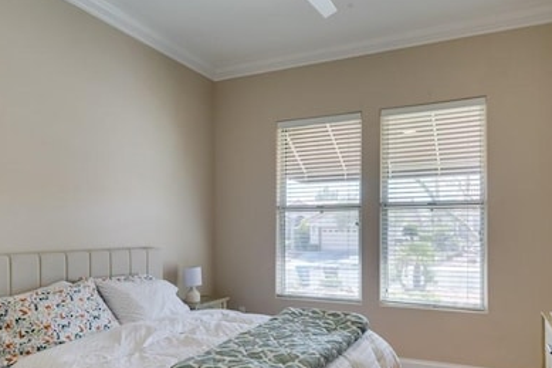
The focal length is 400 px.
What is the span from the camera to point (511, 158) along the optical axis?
309cm

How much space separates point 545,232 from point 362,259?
1.52 metres

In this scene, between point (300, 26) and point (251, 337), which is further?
point (300, 26)

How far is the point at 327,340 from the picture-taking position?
1.99 m

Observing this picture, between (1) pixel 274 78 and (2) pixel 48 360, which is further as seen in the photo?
(1) pixel 274 78

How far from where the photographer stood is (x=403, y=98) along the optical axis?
3560 millimetres

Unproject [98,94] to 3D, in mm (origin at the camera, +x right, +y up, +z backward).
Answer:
(-1354, 671, -3315)

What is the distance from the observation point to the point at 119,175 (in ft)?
11.2

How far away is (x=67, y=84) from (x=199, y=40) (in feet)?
4.24

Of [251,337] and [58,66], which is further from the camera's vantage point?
[58,66]

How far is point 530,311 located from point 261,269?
249 centimetres

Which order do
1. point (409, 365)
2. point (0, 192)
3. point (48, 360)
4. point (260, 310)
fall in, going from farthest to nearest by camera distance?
point (260, 310), point (409, 365), point (0, 192), point (48, 360)

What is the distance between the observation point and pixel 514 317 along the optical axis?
293 centimetres

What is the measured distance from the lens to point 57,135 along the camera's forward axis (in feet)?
9.84

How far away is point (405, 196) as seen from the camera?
3.50 m

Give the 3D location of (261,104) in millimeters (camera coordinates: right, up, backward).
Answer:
(-124, 810, -4288)

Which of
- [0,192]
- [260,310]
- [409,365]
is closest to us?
[0,192]

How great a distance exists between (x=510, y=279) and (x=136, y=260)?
306 centimetres

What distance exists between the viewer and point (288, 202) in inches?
161

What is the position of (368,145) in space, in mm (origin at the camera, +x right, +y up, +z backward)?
(877, 345, -3682)

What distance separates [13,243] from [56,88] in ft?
3.65

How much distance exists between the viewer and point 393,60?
364cm

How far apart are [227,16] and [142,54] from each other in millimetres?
862
